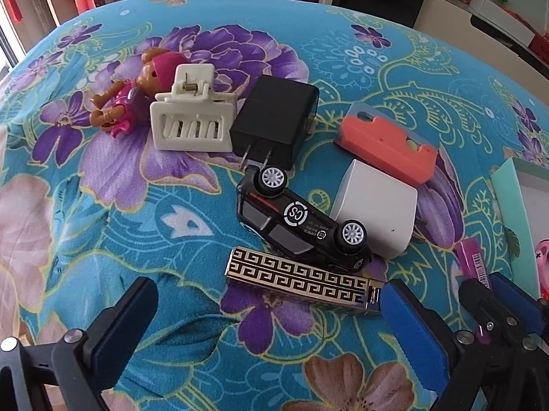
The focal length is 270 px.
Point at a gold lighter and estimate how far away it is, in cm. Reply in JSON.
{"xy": [302, 280], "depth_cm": 11.1}
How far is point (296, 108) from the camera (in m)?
0.15
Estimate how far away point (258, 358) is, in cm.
11.0
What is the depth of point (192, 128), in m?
0.15
